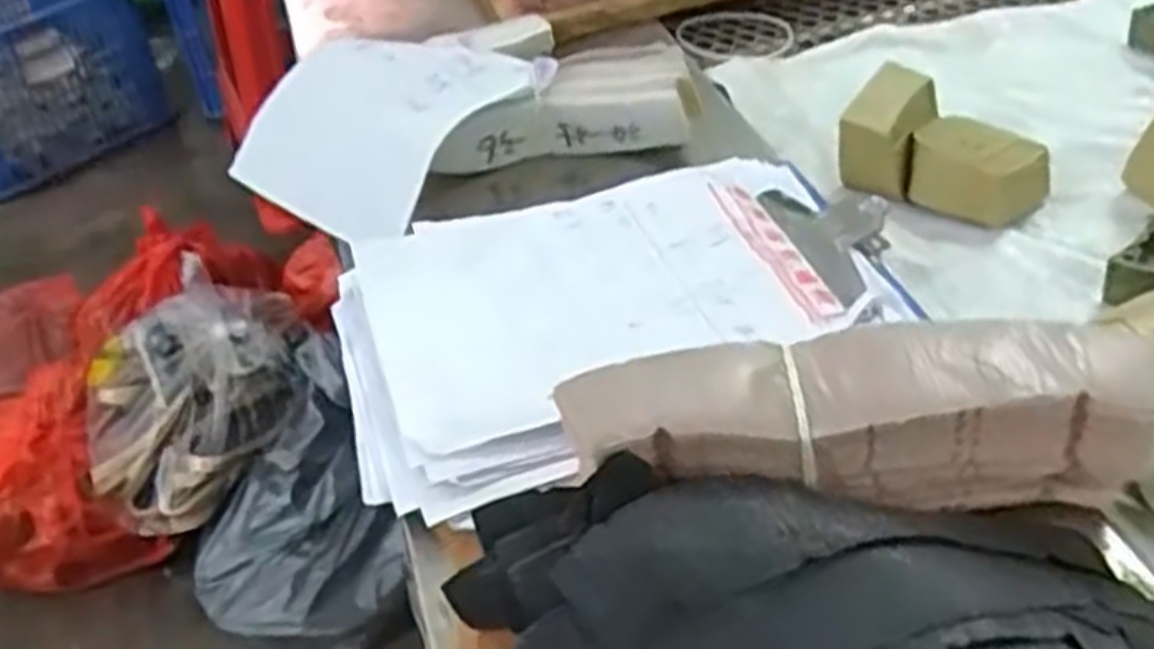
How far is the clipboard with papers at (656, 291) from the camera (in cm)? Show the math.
Opposite edges: (352, 399), (885, 215)
Actual span ~ 25.1 cm
Span in pixels = sqrt((885 - 352)**2 + (399 - 215)**2) = 564 px
Focal length ~ 1070 px
Distance from the camera = focal length * actual span / span in pixels = 1070 * 25.1 / 564 = 47.6 cm
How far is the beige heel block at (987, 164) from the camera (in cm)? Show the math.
Opposite edges: (908, 171), (1050, 171)
Actual span ~ 7.0 cm
Span in pixels = 1050 - 908 = 142 px
Distance from the camera = focal length * actual span / span in pixels = 1070 * 7.0 / 142 = 52.7 cm
